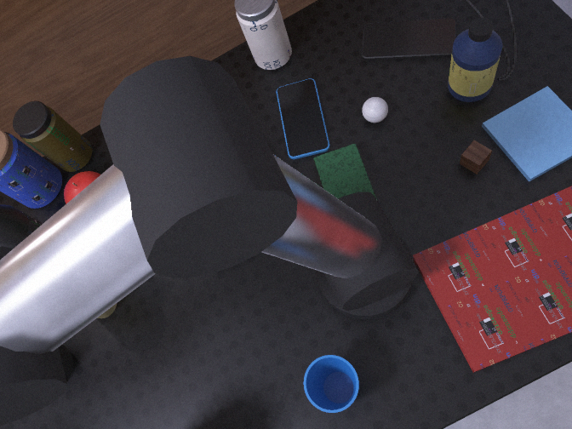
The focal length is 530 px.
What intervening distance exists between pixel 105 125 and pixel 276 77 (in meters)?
0.601

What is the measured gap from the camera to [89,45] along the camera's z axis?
1049mm

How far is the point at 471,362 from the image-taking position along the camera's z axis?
67.8cm

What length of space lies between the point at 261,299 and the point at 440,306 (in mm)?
250

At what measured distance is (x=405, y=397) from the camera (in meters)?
0.692

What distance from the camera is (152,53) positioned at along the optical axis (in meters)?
1.141

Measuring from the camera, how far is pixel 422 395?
2.261 feet

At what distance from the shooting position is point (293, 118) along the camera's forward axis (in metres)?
0.869

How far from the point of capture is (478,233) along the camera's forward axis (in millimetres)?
734

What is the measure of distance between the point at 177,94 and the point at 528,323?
0.559 metres

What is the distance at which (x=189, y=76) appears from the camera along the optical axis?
0.333 metres

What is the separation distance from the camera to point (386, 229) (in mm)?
634

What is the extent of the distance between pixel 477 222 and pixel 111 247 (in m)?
0.569

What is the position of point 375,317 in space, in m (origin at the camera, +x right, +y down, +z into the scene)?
(0.123, 0.142, 0.728)

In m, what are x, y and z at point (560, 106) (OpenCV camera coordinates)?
(0.397, -0.156, 0.782)

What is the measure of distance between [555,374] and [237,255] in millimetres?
1155

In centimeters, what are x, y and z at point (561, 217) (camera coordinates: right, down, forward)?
(36.7, 0.4, 72.0)
